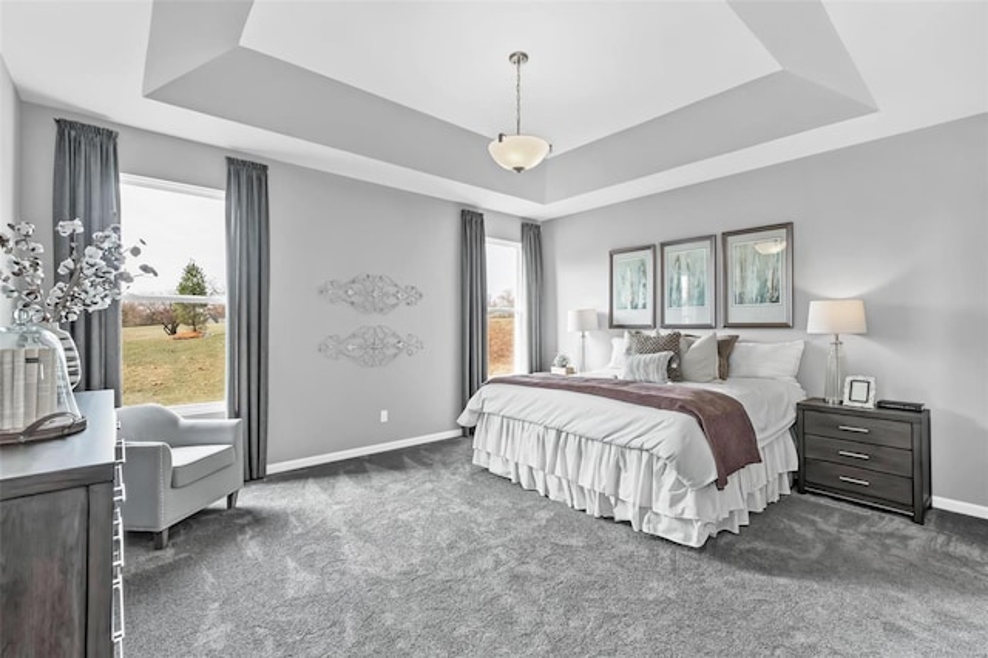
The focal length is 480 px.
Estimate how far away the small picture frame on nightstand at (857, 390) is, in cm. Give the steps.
Endpoints: (843, 392), (875, 392)
Physical span ≈ 23.8 cm
Span in the image = 875 − 843 = 32 px
Distance = focal length × physical span ÷ span in the image = 480 × 23.8 ÷ 32 = 357.0 cm
